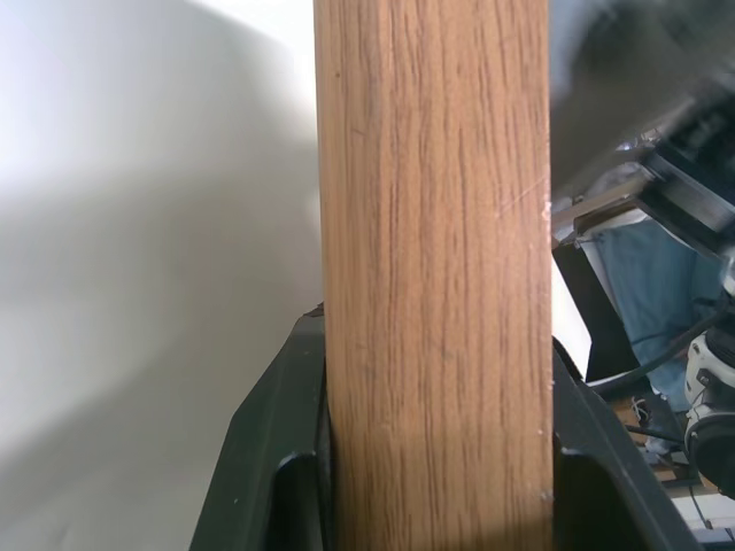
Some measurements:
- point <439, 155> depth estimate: 0.055 metres
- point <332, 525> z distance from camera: 0.061 metres
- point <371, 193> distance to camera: 0.056 metres
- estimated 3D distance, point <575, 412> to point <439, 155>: 0.041 metres
